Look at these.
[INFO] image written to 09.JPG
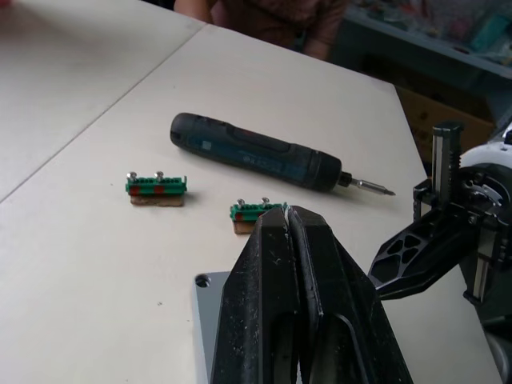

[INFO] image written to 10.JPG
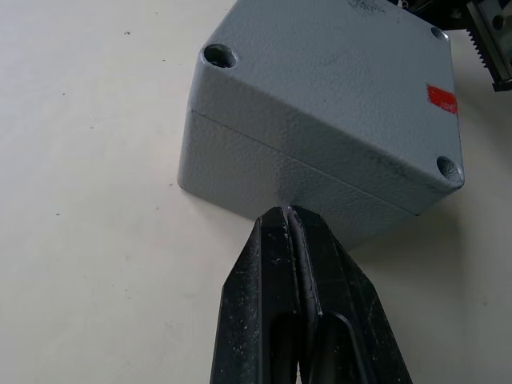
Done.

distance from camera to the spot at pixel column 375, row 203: 9 cm
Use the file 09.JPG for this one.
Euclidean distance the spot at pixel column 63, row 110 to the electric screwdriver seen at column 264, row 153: 21 cm
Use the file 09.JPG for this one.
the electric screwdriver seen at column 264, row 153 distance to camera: 31 cm
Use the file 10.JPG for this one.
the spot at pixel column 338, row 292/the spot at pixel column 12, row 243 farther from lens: The spot at pixel column 12, row 243
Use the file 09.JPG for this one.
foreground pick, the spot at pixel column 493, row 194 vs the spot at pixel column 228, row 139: The spot at pixel column 493, row 194
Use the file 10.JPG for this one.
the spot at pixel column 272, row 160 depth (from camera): 9 cm
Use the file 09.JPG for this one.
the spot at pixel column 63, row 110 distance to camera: 32 cm
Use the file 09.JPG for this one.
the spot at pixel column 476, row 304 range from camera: 19 cm
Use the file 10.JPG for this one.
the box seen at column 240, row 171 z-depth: 9 cm
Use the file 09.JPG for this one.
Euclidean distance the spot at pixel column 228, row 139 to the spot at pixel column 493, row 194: 21 cm
